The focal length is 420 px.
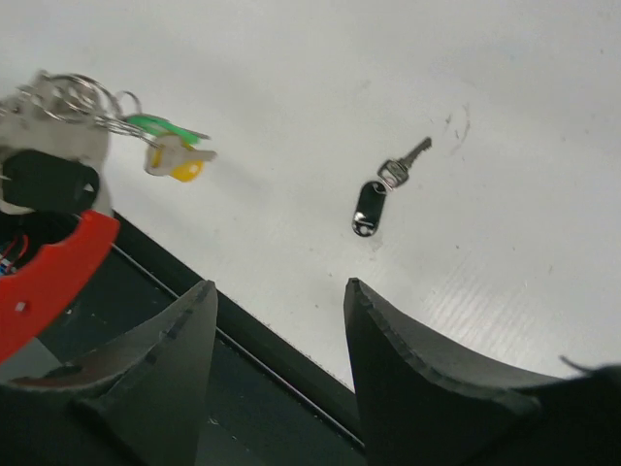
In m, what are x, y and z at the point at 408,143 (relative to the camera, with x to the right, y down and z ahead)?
(0.081, -0.076, 0.360)

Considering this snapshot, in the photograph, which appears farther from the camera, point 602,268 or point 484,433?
point 602,268

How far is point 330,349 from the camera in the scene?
1.170ft

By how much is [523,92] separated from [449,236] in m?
0.128

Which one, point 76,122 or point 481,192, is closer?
point 76,122

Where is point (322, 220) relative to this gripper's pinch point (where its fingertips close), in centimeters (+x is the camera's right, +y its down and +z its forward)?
(2.1, -3.0, 22.0)

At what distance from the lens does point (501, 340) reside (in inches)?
12.96

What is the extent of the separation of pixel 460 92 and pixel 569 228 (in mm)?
136

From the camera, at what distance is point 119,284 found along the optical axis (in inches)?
16.03

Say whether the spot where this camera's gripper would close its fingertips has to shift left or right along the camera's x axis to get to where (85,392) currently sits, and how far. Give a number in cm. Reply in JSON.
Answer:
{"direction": "left", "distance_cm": 1.7}

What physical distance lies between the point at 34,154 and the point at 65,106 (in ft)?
0.085

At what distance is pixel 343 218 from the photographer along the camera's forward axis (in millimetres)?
365

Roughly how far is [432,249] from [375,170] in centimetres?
8.1

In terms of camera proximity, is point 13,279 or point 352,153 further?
point 352,153

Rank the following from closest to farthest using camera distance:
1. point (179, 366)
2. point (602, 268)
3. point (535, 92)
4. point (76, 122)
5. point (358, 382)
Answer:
1. point (179, 366)
2. point (358, 382)
3. point (76, 122)
4. point (602, 268)
5. point (535, 92)

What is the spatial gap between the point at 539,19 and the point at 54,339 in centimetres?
53.6

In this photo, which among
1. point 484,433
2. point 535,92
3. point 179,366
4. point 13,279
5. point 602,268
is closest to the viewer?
point 484,433

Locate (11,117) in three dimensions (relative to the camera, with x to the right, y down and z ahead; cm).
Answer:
(-11.4, -4.4, 15.1)

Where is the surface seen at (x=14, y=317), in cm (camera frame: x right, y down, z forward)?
(-11.1, 3.2, 14.9)

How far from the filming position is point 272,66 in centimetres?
39.5

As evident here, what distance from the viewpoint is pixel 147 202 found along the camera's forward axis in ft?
1.344

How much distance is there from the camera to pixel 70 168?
0.587 feet

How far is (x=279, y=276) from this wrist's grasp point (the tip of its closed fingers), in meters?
0.225

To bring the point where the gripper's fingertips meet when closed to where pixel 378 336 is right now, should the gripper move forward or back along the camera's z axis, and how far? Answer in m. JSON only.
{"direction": "back", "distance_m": 0.052}

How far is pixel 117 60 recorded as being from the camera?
0.435m

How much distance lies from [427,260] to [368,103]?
145 mm

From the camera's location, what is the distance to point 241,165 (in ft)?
1.284
